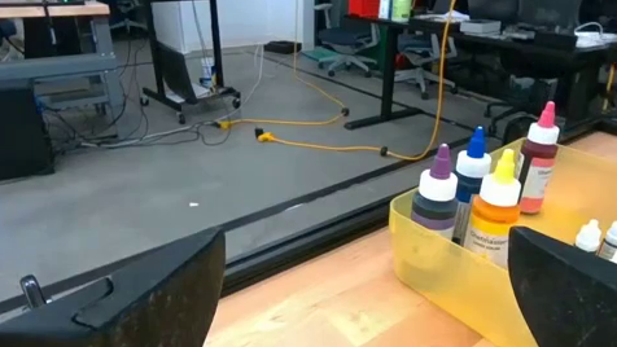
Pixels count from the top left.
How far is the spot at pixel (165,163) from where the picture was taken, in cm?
249.2

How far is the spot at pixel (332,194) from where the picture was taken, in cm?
209.4

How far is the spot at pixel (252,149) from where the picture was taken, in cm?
268.1

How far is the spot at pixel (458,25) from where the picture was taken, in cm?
212.7

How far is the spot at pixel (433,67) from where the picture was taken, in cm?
350.6

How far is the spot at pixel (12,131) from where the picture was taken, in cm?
226.5

